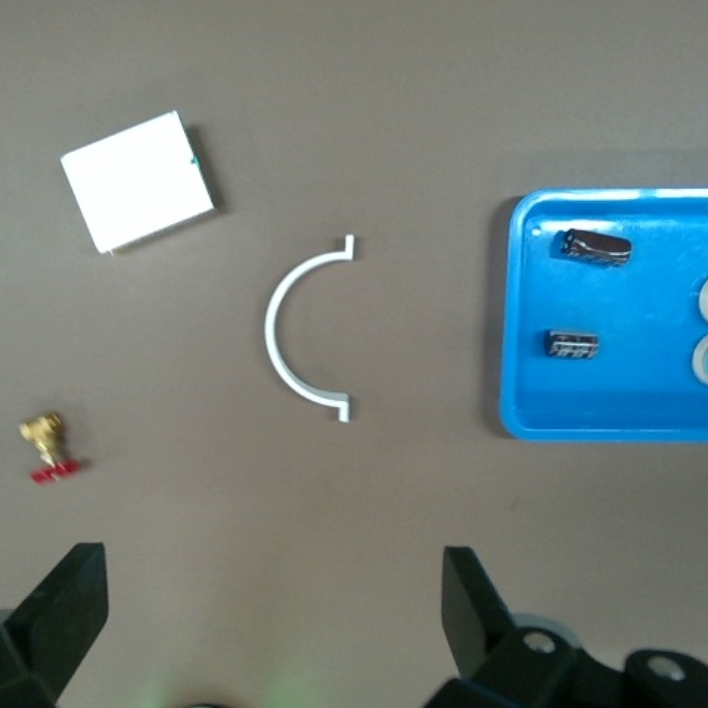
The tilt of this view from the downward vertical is 9°.
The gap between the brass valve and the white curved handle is 255 mm.
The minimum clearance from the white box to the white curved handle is 102 mm.
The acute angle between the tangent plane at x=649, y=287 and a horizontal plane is 0°.
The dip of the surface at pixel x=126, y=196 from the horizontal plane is 0°.
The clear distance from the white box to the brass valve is 196 mm.
